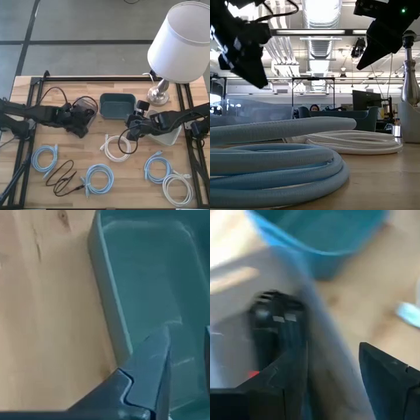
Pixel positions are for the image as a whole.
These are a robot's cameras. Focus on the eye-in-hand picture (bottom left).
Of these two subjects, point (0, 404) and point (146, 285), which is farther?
point (146, 285)

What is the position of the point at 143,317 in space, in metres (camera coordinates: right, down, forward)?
(0.034, 0.002, 0.288)

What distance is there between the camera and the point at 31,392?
245 millimetres

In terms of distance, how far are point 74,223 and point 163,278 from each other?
0.095 meters

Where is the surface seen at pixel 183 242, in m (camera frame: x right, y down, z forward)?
(0.081, -0.075, 0.324)

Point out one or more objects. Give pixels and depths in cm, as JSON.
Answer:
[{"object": "teal bin", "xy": [185, 280], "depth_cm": 31.3}]

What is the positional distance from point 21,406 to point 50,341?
0.049 m

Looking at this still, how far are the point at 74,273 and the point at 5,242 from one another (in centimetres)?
5.8

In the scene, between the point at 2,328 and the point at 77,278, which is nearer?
the point at 2,328

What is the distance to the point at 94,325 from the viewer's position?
273mm

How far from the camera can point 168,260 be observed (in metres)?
0.313

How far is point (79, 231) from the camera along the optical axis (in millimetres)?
292

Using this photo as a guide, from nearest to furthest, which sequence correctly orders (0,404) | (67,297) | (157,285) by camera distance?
(0,404)
(67,297)
(157,285)

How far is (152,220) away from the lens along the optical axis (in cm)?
31.3

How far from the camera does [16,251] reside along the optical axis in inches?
10.58

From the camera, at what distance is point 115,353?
0.267 metres

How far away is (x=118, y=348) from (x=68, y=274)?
7.5 centimetres

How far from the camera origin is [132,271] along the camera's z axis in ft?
0.976
